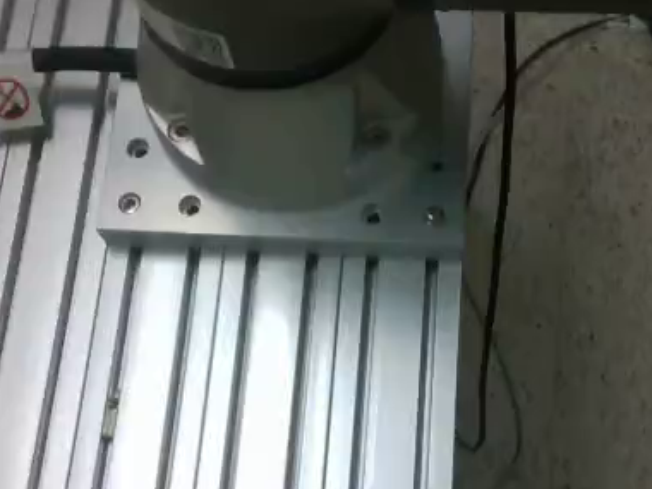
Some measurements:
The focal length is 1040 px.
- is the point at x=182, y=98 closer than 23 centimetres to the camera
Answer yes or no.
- no
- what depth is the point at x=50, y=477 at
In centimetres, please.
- 46.9 centimetres
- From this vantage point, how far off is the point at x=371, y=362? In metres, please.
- 0.480 metres
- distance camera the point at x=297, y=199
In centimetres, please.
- 47.2 centimetres
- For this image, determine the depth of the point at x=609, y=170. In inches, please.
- 51.4 inches
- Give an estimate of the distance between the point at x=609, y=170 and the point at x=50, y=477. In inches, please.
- 38.7 inches
